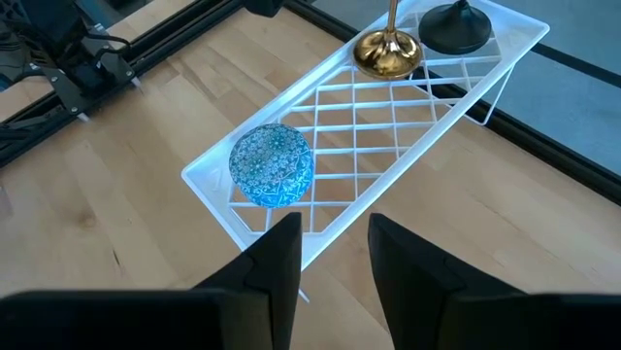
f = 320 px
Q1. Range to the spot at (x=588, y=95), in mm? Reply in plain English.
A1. I'd estimate 1364 millimeters.

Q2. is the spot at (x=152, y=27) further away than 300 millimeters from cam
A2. yes

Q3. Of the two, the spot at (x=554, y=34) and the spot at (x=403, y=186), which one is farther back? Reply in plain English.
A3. The spot at (x=554, y=34), by depth.

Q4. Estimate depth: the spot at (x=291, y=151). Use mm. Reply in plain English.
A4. Roughly 233 millimeters from the viewpoint.

